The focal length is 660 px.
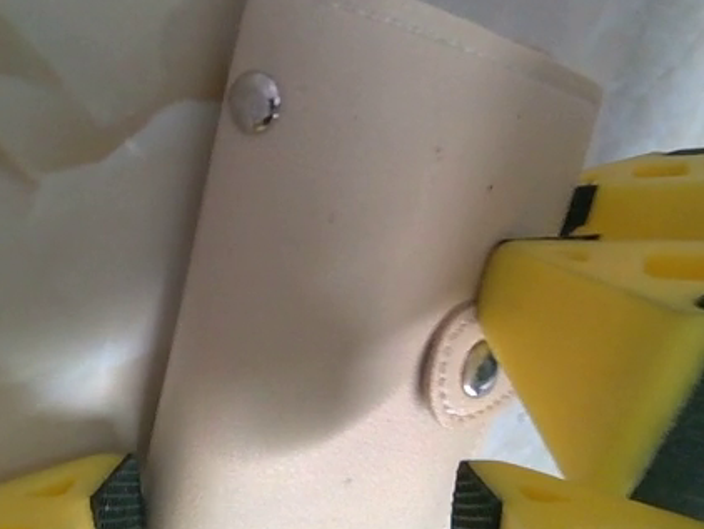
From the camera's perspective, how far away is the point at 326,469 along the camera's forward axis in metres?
0.099

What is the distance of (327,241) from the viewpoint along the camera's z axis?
81mm

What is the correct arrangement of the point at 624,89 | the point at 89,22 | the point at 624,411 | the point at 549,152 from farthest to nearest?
the point at 624,89, the point at 549,152, the point at 624,411, the point at 89,22

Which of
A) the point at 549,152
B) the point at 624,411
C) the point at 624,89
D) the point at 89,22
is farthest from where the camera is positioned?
the point at 624,89

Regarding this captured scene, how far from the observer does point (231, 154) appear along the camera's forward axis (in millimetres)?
77

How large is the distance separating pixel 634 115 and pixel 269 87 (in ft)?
0.434

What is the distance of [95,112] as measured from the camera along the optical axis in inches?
2.75

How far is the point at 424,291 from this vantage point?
0.097m

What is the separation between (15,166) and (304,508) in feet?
0.212

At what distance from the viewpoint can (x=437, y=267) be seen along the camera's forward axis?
3.80 inches

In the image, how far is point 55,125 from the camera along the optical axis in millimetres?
67

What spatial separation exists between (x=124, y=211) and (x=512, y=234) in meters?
0.064

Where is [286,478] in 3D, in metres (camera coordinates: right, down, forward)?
(-0.010, 0.031, 0.094)

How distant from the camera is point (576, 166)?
11.8 centimetres

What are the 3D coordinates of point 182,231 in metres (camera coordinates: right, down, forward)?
(-0.022, -0.004, 0.085)

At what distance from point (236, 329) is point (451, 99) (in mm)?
39

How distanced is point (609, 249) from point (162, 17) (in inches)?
2.80

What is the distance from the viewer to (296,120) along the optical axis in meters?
0.073

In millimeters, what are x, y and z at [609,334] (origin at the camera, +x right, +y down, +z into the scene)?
(33, 9, 88)

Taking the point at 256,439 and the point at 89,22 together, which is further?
the point at 256,439

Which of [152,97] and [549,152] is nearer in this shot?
[152,97]

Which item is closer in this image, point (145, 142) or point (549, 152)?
point (145, 142)

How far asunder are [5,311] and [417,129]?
53mm
